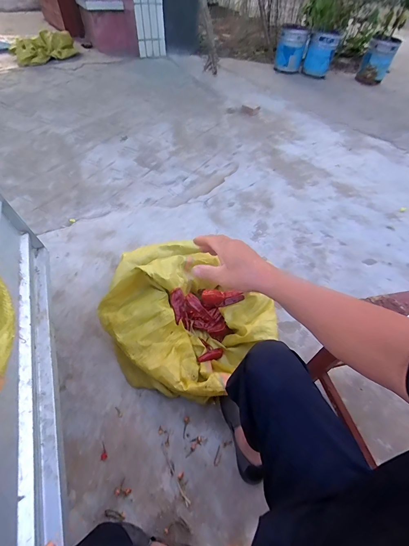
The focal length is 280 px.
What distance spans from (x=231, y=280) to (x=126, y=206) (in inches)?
48.07

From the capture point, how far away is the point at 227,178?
158.3cm

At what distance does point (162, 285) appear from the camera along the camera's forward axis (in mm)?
951

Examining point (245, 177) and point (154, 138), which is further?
point (154, 138)

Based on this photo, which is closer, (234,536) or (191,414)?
(234,536)

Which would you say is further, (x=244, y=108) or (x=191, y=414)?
(x=244, y=108)

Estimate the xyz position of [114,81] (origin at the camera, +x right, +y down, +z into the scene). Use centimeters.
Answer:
(-76.1, -161.0, 231.7)

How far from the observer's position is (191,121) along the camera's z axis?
1.924 metres

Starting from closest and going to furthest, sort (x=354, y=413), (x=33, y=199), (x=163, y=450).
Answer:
1. (x=163, y=450)
2. (x=354, y=413)
3. (x=33, y=199)

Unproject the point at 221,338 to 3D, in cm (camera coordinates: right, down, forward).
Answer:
(6.3, 24.3, 102.0)

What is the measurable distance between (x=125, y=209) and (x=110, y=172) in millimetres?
367

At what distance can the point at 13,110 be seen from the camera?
193.0 centimetres

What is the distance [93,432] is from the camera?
82.1 centimetres

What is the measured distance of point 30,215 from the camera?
1.364 metres

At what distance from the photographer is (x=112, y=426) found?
32.81 inches

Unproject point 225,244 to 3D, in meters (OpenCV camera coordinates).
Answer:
(0.034, -0.046, 0.443)

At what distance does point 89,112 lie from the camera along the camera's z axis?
2046 mm

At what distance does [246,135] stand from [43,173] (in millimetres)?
1277

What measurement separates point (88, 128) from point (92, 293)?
1.393 meters

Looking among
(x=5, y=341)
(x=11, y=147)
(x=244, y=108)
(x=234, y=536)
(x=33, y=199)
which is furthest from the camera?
(x=244, y=108)

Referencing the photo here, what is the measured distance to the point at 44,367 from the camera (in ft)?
2.050

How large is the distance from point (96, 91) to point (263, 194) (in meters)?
1.664

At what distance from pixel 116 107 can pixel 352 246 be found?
6.476ft
